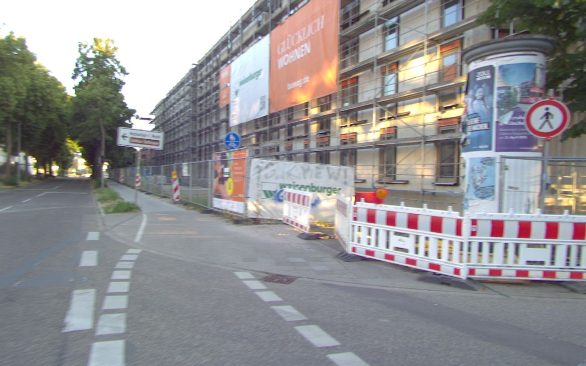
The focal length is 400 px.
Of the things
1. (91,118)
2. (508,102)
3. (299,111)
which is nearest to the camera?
(508,102)

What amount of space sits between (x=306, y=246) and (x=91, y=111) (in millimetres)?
37096

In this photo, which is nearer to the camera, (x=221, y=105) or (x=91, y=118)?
(x=91, y=118)

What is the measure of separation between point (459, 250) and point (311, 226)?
16.3 ft

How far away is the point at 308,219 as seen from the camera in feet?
32.9

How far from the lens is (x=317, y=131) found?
1029 inches

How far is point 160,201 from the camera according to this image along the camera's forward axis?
20.4 metres

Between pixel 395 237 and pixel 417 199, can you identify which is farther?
pixel 417 199

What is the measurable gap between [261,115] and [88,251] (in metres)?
28.0

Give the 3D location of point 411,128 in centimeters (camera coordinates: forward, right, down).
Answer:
(1926, 549, -244)

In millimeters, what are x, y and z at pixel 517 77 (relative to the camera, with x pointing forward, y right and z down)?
(8131, 4266, -1950)

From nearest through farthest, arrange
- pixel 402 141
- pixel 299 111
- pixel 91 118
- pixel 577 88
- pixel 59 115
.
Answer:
pixel 577 88
pixel 402 141
pixel 299 111
pixel 91 118
pixel 59 115

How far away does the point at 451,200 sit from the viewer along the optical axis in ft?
56.5

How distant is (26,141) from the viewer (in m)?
46.9

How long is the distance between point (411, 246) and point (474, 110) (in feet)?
9.95

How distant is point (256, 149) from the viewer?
1394 inches

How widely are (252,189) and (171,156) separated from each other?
62.1 meters

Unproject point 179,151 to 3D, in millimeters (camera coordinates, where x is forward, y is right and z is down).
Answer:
(61757, -18012, -4872)

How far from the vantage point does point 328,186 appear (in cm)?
1254

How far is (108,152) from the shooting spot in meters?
44.7

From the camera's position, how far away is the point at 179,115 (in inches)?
2514

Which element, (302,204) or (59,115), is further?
(59,115)

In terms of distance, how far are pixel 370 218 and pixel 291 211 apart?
13.7 ft
